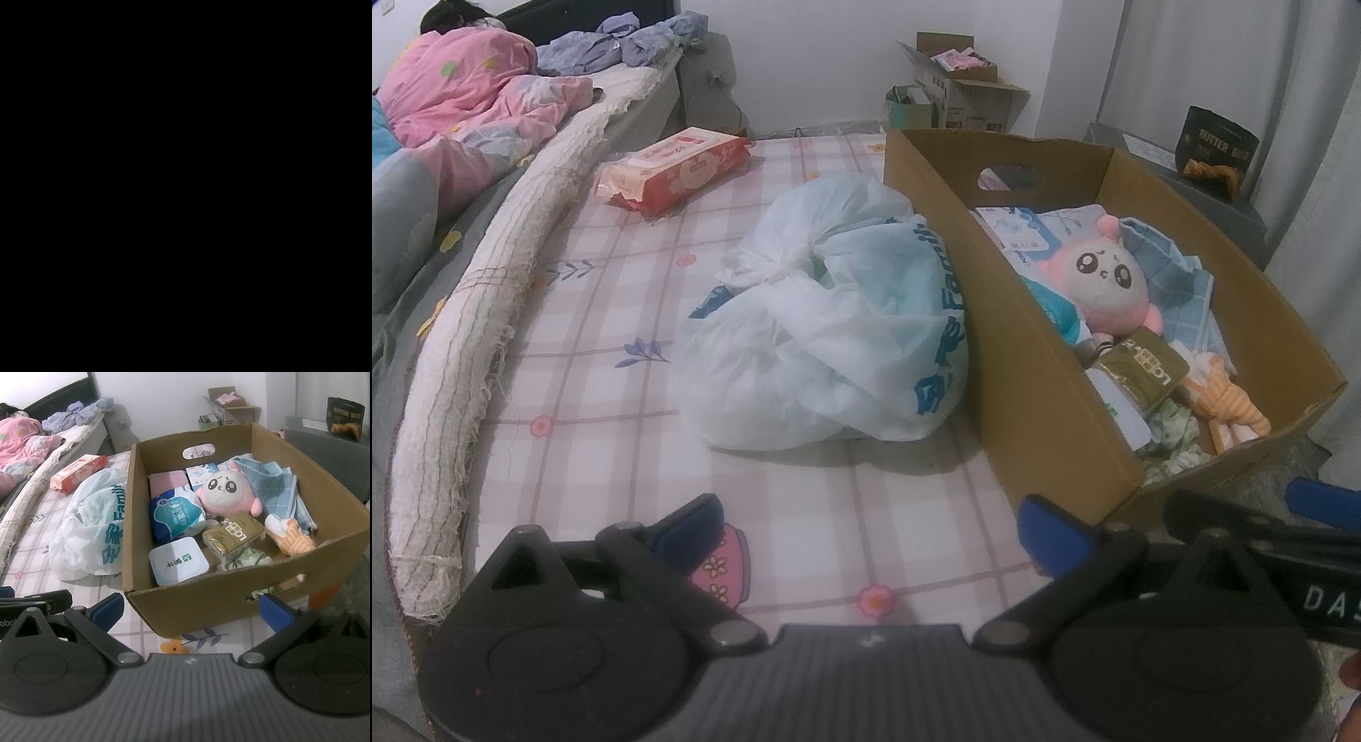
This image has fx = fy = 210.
Straight-line distance, the gold tissue pack at pixel column 233, row 535 to the white plastic bag at pixel column 91, row 531: 7.2 inches.
From where the picture was taken, the gold tissue pack at pixel column 233, row 535 is about 10.2 inches away.
From the lens, the blue checked cloth at pixel column 276, row 486 is about 11.1 inches away.
In this photo, of the white lidded pack at pixel column 178, row 561 and the grey cabinet at pixel column 330, row 446, the one closer to the camera is the white lidded pack.
